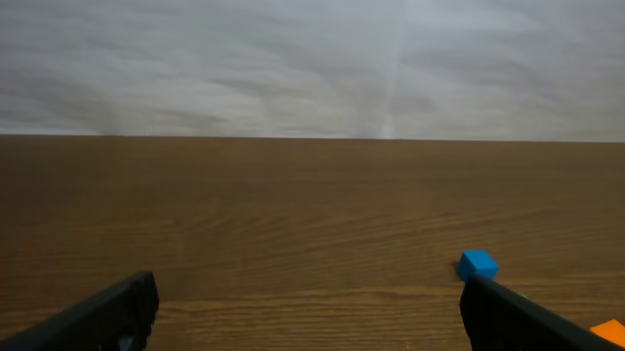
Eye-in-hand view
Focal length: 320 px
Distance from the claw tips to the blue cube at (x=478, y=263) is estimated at 11.6 in.
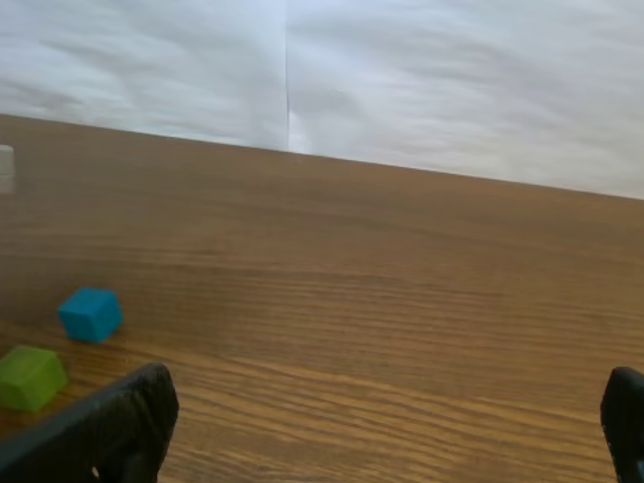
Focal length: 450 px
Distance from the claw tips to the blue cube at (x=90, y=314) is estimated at 11.7 in.
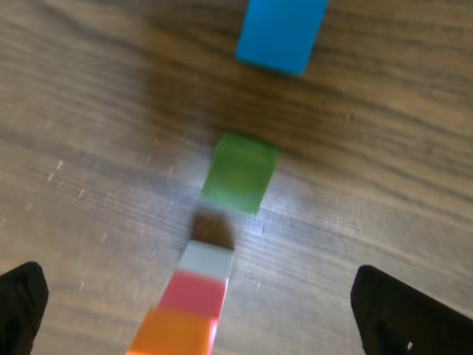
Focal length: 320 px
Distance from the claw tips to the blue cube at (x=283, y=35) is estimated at 3.5 in.
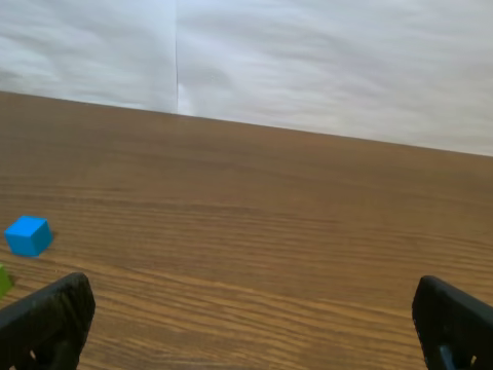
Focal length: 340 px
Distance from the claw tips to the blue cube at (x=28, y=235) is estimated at 11.7 in.
